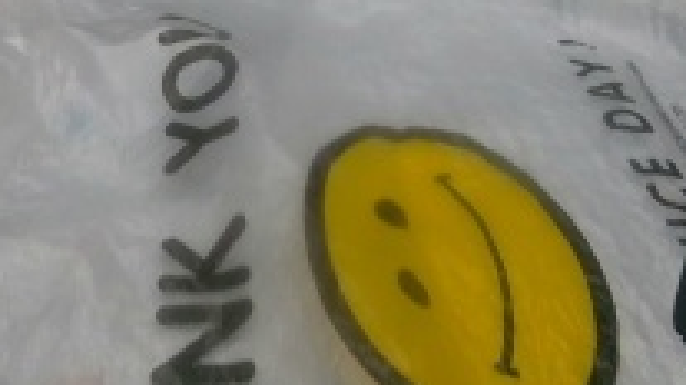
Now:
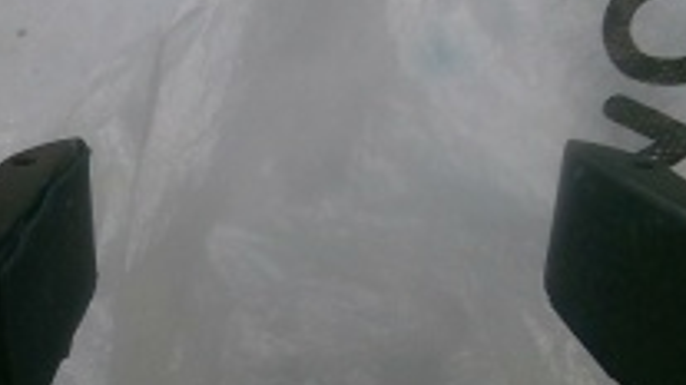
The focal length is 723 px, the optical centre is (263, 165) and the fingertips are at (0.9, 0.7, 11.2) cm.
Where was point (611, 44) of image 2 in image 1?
[167, 95]
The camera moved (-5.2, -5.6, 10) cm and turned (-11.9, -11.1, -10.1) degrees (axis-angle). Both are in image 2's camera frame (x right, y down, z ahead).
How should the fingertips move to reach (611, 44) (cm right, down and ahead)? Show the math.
In image 1: (167, 95)
Lens distortion: small
Without the rotation = (167, 95) rotated by (11.9, 11.1, 10.1) degrees = (334, -65)
Disparity in x = 334 - 611 = -277 px
Pixels from centre = 334 - 263 = 71 px
Depth = (focal length * move right - pixels from centre * move ahead) / disparity = (723 * (-5.2) - 71 * 10) / (-277) = (-3759.6 - 710) / (-277) = -4469.6 / (-277) = 16.1 cm
Right of the camera = (x - centre x) * depth / focal length = (611 - 263) * 16.1 / 723 = 7.7 cm
Down from the camera = (y - centre y) * depth / focal length = (44 - 165) * 16.1 / 723 = -2.7 cm
Offset = (right, down, depth) - fingertips = (7.7, -2.7, 16.1) - (0.9, 0.7, 11.2) = (6.8, -3.4, 4.9) cm
Is that point where the fingertips would close? no
